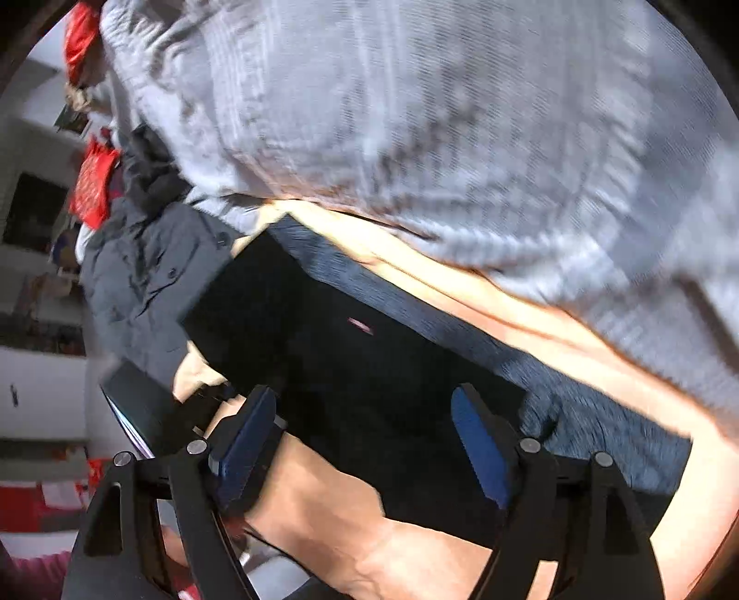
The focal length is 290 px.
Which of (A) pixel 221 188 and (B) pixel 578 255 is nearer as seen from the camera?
(B) pixel 578 255

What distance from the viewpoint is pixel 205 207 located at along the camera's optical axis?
491 mm

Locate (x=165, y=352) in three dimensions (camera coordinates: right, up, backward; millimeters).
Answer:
(-370, -71, -433)

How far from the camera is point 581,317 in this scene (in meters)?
0.208

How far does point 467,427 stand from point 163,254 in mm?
646

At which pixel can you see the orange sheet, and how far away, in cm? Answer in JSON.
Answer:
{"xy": [531, 314], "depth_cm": 24.8}

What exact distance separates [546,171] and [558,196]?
0.019 m

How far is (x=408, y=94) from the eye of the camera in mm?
136

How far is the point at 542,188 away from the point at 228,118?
1.016ft

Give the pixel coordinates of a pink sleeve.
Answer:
[28, 573]

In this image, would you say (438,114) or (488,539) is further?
(488,539)

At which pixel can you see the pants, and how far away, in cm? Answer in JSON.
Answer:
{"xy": [347, 360], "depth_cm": 28.9}

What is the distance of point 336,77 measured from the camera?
0.484 feet

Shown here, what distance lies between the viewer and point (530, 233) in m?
0.177

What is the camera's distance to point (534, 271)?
8.00 inches

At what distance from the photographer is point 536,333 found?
0.820 ft

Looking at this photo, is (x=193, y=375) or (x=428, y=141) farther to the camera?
(x=193, y=375)

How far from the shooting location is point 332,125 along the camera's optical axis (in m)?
0.187

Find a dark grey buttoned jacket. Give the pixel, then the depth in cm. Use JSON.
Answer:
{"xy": [139, 277], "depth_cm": 51.1}

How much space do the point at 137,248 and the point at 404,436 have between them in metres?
0.682

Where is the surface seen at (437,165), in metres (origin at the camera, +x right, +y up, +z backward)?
(0.049, 0.102, -0.174)
